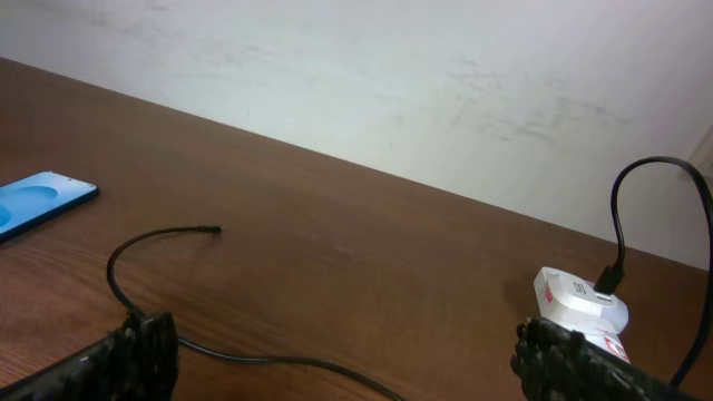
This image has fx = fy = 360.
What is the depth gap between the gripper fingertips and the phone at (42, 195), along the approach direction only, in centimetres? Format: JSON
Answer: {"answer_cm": 26.9}
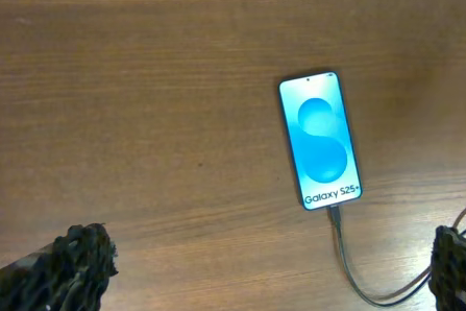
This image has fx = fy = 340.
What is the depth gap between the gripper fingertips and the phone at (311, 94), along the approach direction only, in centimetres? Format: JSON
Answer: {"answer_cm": 31.0}
